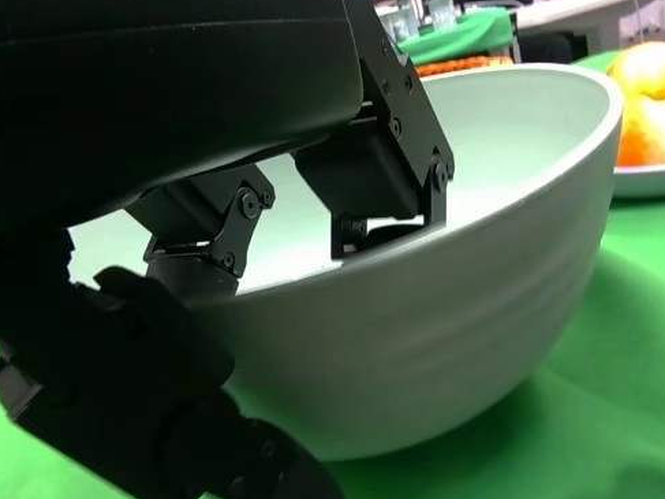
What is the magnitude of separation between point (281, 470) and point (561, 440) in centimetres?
11.3

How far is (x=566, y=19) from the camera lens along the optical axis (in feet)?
3.84

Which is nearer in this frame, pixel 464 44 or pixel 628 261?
pixel 628 261

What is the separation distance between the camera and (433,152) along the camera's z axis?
116mm

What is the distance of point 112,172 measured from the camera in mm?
55

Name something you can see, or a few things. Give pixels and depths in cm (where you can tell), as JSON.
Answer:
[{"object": "bowl", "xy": [474, 276]}, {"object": "cloth", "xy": [611, 483], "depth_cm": 14.4}]

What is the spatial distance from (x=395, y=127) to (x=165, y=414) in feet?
0.21

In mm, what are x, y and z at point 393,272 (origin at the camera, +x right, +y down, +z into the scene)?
(10, 4, 87)

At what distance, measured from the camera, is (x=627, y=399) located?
0.555ft

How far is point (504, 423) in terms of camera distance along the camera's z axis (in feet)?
0.58

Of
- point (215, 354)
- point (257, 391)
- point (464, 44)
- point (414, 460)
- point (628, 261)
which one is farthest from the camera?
point (464, 44)

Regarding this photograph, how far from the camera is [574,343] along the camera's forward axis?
202mm

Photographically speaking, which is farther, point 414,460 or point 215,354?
point 414,460

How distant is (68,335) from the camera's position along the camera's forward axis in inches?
2.71

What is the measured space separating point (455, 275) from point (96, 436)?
61 mm

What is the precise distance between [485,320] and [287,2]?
0.09m

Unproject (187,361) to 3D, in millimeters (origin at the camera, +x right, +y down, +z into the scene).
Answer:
(-21, 16, 78)

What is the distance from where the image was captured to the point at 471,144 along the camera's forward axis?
0.684 feet
